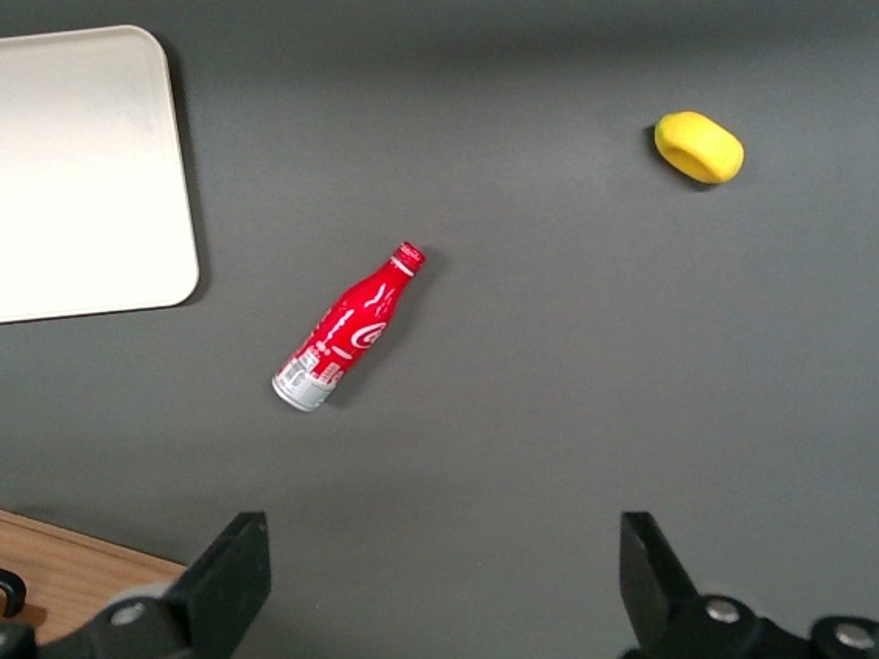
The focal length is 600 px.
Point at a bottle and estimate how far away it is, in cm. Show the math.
Location: (355, 320)
Edge pixels: (288, 401), (416, 248)
Size in the image = √((416 - 288)² + (401 - 248)²) = 199 px
Actual size ≈ 18.3 cm
Depth = focal length · actual size / size in the image = 600 · 18.3 / 199 = 55.2 cm
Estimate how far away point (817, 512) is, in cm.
62.0
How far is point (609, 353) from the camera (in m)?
0.606
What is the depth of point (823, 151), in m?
0.585
